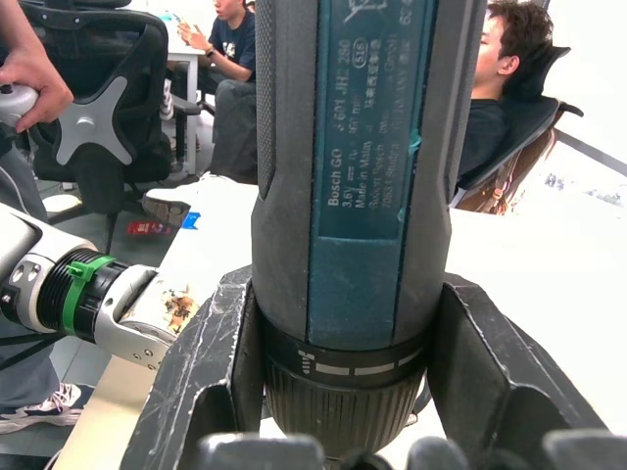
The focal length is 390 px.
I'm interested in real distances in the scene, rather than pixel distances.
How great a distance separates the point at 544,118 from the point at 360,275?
1.178 metres

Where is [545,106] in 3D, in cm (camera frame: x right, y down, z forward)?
(62.8, -33.5, 104.4)

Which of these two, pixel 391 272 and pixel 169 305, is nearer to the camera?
pixel 391 272

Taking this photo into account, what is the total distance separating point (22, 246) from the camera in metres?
0.247

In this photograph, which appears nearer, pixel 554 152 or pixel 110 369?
pixel 110 369

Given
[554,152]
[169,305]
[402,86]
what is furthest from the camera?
[554,152]

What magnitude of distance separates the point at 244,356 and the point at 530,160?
1.291 meters

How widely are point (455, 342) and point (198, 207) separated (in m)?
0.482

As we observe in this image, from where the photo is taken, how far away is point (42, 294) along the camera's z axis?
0.240 meters

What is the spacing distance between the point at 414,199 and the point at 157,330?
209 millimetres

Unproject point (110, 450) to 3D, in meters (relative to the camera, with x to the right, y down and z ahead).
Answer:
(-0.129, 0.140, 0.239)

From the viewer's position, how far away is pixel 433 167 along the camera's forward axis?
0.199 ft

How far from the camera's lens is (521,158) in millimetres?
1160

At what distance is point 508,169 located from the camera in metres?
1.168

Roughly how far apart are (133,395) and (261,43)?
0.942 ft

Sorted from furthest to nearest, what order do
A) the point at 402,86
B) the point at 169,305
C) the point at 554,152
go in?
1. the point at 554,152
2. the point at 169,305
3. the point at 402,86

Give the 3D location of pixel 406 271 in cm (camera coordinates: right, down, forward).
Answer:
(1.5, 0.7, 6.4)

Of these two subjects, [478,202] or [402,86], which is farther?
[478,202]

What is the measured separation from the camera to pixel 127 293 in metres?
0.239

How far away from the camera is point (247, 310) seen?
0.069m

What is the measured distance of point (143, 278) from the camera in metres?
0.251

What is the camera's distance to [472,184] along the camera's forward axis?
1.106m

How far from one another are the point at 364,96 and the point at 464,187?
1155mm
